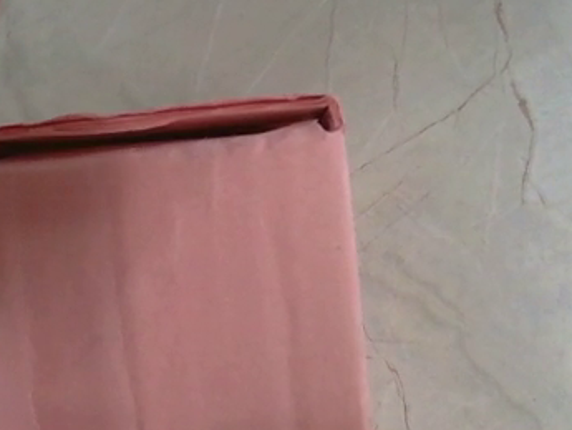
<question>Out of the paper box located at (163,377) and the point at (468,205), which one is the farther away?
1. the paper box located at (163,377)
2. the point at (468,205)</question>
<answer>2</answer>
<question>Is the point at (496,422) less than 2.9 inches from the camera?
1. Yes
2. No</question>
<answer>2</answer>
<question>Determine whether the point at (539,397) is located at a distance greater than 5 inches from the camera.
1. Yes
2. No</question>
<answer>1</answer>
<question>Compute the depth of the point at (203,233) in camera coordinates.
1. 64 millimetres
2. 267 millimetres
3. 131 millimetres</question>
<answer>1</answer>
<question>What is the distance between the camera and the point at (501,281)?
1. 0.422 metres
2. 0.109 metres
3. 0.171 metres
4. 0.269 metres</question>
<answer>3</answer>
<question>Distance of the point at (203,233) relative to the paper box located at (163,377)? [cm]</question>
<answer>1.5 centimetres</answer>
